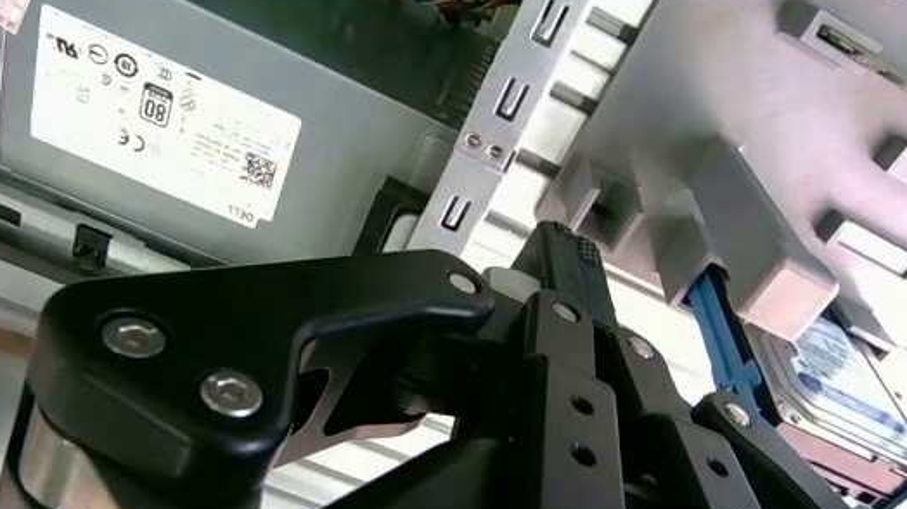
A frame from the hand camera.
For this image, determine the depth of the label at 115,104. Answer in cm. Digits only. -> 20.5
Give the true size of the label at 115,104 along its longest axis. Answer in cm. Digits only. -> 7.7
